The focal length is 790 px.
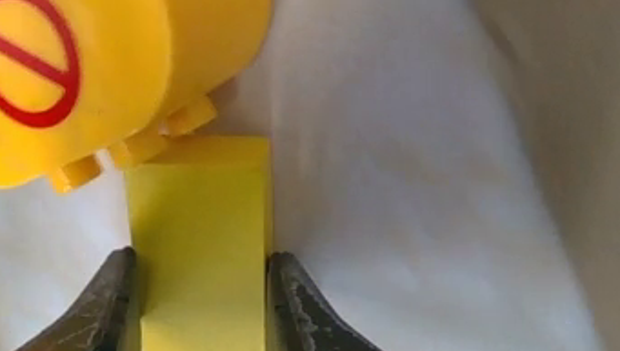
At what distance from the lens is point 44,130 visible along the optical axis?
0.123 metres

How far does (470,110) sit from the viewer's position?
0.126 meters

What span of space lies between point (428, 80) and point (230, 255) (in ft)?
0.151

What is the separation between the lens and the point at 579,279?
13.0cm

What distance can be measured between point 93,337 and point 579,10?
8.0cm

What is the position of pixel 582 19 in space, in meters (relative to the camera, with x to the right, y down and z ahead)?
(0.038, -0.022, 0.114)

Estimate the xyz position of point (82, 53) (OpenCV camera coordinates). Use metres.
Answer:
(-0.034, -0.018, 0.113)

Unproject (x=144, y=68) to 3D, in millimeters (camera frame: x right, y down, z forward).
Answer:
(-24, -16, 112)

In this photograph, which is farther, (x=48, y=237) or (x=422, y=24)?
(x=48, y=237)

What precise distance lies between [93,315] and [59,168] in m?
0.035

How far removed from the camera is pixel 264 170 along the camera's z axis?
0.442 feet

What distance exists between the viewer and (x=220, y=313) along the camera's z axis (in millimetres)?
144

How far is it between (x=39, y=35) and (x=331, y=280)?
70mm

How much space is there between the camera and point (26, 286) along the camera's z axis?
190 mm

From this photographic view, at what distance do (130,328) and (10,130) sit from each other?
45 mm

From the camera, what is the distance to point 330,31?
0.130m

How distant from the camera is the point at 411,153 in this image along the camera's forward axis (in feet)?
0.437

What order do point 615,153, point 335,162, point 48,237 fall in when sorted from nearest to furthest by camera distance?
point 615,153 → point 335,162 → point 48,237

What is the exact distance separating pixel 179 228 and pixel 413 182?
0.042 metres

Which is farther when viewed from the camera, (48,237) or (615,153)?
(48,237)

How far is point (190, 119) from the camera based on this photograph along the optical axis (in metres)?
0.132

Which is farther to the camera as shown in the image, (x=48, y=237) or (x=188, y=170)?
(x=48, y=237)

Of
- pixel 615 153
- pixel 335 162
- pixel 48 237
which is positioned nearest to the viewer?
pixel 615 153
